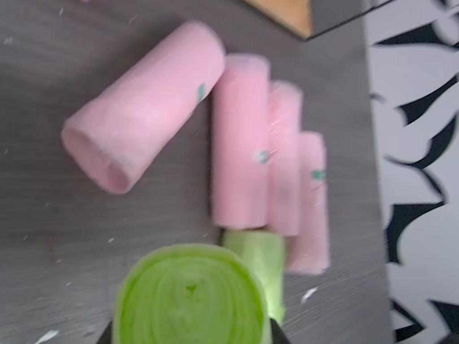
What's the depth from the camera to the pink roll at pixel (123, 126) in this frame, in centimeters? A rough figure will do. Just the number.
18
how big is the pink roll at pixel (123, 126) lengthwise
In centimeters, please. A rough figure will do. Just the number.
14
